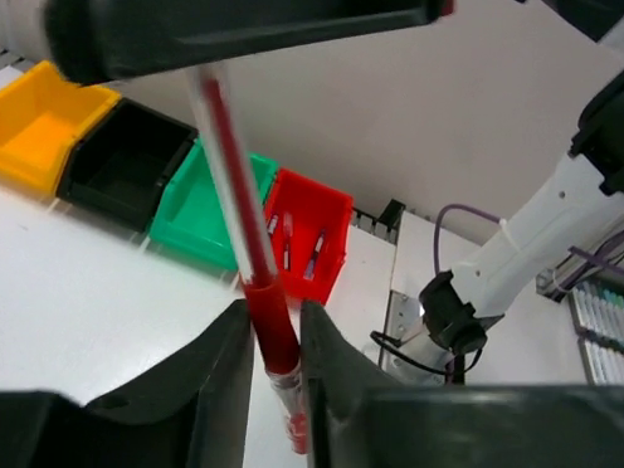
How far back from the lens is the spot at (x=230, y=155) (centimetres)?

10.9

Tell me the distance from the viewpoint to the spot at (x=415, y=108). I need it in centimetres.

78.2

What depth would a depth sensor at the camera report for the spot at (x=239, y=199) (centimetres)?

11.4

Estimate depth: the spot at (x=413, y=117). I need it in centimetres.

79.2

